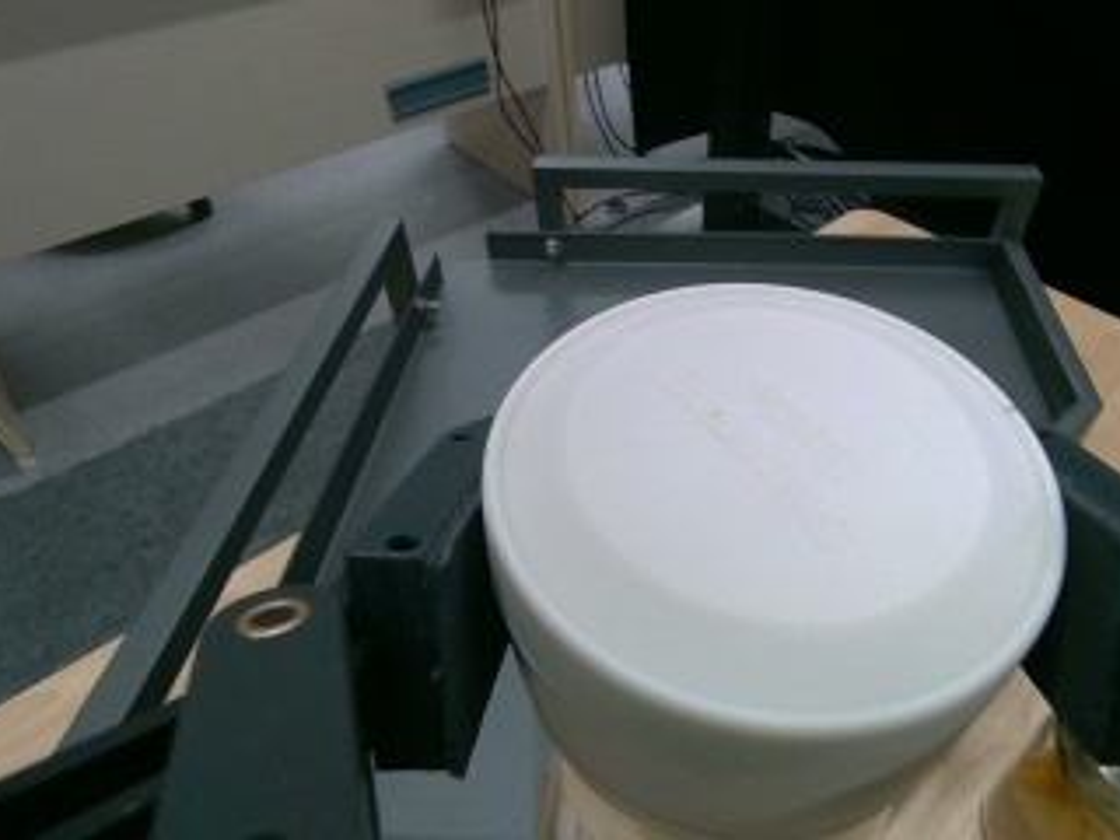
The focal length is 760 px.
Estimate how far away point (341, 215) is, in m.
1.960
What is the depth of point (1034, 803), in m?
0.288
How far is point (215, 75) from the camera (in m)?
1.240
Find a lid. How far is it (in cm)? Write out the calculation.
Location: (775, 530)
Edge pixels: (484, 504), (1058, 504)
Span in the image = 1058 - 484 = 574 px
Physical span: about 5.5 cm
Depth = focal length * physical span / span in the image = 760 * 5.5 / 574 = 7.3 cm
